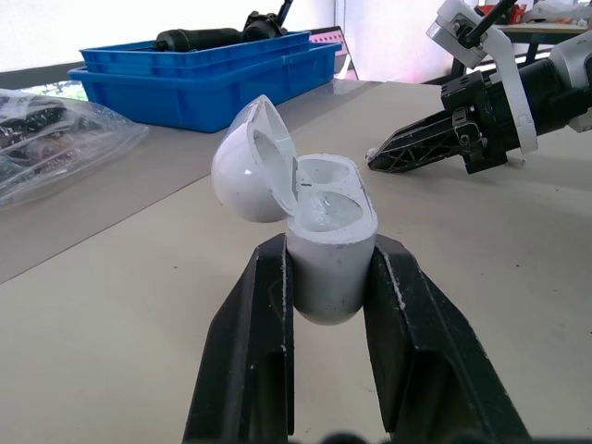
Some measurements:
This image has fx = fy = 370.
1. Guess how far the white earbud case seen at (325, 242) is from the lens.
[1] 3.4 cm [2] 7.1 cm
2
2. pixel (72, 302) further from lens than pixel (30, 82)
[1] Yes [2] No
2
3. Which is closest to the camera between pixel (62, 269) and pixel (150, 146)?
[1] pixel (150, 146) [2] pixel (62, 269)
2
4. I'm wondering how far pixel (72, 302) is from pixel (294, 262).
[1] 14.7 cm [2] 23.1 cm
1
